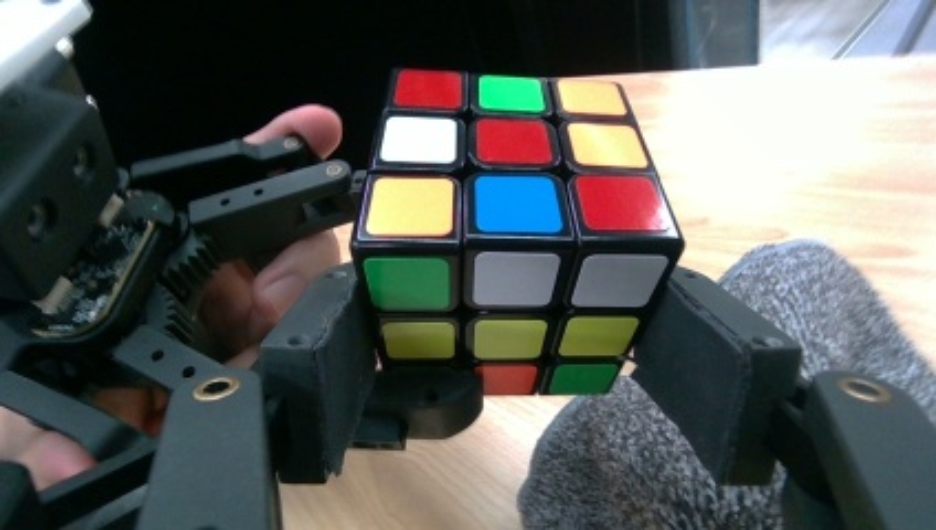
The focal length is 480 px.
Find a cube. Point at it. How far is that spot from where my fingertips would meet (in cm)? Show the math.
Where the fingertips would meet: pixel (504, 292), depth ≈ 11.2 cm
Cube: pixel (513, 221), depth ≈ 7.7 cm
Forward = object depth - fingertip depth = 7.7 - 11.2 = -3.5 cm
Right of the fingertips ≈ -0.1 cm
Down from the fingertips ≈ -1.3 cm
Distance = √(forward² + right² + down²) = √((-3.5)² + (-0.1)² + (-1.3)²) = 3.7 cm
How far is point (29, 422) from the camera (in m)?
0.11
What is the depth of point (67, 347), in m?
0.11
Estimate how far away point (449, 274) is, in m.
0.08
